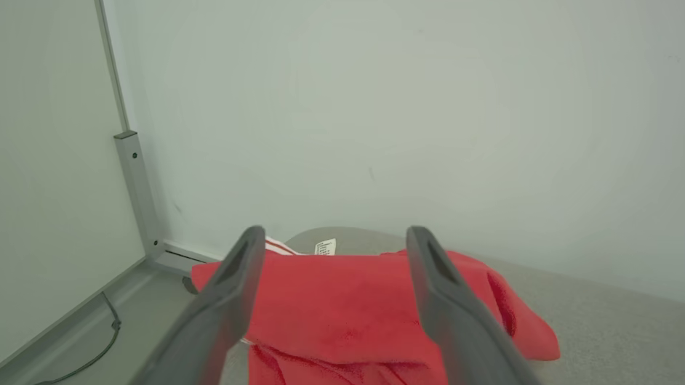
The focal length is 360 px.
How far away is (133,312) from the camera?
73.1 cm

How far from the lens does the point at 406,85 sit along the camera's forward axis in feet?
1.703

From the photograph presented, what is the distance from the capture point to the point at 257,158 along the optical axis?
0.651 meters

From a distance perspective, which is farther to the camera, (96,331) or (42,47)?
(96,331)

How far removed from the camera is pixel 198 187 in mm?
727

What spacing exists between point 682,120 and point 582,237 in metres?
0.193

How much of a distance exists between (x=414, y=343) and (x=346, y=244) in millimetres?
261

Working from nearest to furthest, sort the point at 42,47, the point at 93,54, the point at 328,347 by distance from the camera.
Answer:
1. the point at 328,347
2. the point at 42,47
3. the point at 93,54

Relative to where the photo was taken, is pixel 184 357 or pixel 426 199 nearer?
pixel 184 357

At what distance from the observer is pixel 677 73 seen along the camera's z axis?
0.418 metres

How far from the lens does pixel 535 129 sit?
49.1 cm

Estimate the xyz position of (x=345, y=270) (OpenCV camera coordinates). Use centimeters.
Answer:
(0.1, 5.3, 23.8)

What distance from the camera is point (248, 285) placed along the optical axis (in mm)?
84

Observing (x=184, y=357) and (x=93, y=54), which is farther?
(x=93, y=54)

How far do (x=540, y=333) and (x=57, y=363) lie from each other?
796 mm

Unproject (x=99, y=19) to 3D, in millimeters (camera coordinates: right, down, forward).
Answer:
(-407, -291, 571)

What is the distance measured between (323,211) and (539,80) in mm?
389

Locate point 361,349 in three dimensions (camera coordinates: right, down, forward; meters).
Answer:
(0.011, 0.093, 0.208)

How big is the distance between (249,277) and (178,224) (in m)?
0.793

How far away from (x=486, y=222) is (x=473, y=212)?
0.085ft

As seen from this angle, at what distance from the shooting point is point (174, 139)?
69.2 centimetres

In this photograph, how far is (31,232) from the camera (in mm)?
535

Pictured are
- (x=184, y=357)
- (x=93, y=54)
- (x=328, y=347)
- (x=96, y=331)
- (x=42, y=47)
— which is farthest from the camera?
(x=96, y=331)
